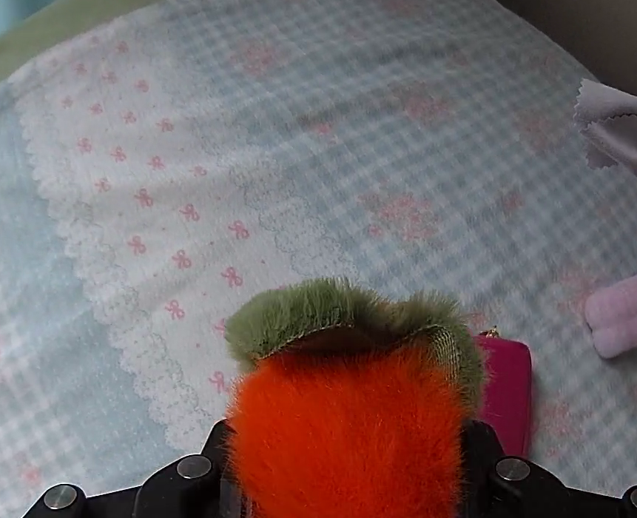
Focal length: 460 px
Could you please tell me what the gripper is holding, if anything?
A fuzzy orange and green plush item
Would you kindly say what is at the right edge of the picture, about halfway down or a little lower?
It is a soft-looking, light pink object, only partly in view.
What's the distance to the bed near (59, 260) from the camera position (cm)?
33.0 centimetres
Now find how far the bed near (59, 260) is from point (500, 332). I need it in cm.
35.6 centimetres
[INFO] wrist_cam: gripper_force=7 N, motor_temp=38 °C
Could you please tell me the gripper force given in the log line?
7 N
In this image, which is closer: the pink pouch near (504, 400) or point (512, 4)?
the pink pouch near (504, 400)
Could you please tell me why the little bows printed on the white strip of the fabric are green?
They're actually pink, not green.
